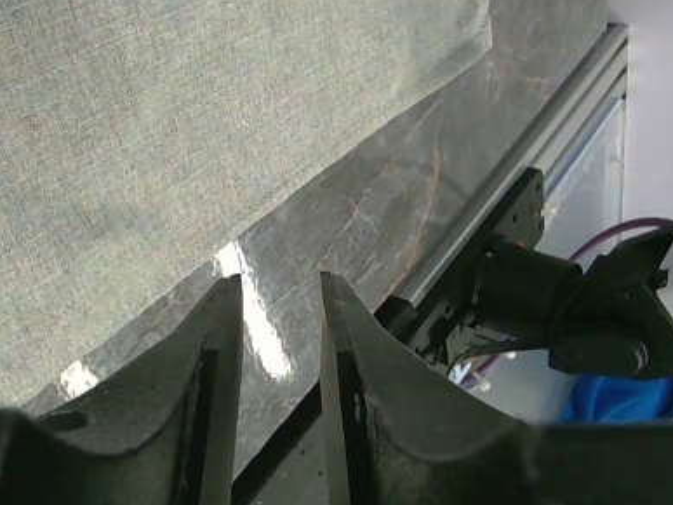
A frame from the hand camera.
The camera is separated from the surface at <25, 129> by twenty centimetres.
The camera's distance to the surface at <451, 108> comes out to forty-one centimetres.
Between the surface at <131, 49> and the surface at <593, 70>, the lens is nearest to the surface at <131, 49>.
